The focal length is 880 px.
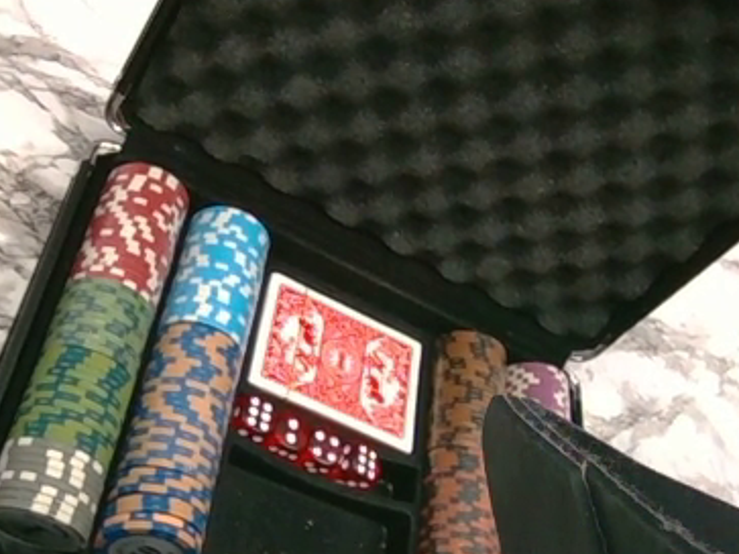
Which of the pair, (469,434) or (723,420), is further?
(723,420)

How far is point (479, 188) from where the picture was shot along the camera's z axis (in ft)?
1.46

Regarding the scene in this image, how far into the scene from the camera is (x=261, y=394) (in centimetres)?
39.4

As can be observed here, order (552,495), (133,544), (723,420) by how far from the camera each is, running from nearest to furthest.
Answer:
(552,495), (133,544), (723,420)

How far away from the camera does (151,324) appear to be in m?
0.36

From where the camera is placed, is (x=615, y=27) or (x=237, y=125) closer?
(x=615, y=27)

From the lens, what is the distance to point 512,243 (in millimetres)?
468

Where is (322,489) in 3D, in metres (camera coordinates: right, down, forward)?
(-0.022, 0.096, 0.397)

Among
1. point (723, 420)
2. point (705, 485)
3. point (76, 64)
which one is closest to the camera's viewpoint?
point (76, 64)

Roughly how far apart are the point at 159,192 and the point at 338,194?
3.76 inches

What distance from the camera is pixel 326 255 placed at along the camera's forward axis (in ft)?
1.43

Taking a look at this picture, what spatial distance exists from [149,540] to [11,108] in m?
0.23

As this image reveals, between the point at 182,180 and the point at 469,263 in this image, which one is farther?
the point at 469,263

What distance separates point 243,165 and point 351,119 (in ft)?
0.19

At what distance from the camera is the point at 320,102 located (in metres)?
0.41

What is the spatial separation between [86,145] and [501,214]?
213mm

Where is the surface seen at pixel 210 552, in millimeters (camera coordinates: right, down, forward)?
(-67, 115, 359)

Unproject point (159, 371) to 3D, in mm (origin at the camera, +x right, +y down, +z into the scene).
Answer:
(-86, 39, 352)

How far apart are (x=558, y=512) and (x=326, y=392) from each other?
0.30m

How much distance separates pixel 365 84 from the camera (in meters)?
0.41

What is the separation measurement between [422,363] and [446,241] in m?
0.06

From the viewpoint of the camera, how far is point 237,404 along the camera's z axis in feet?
1.25

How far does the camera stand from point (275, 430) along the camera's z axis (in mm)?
385
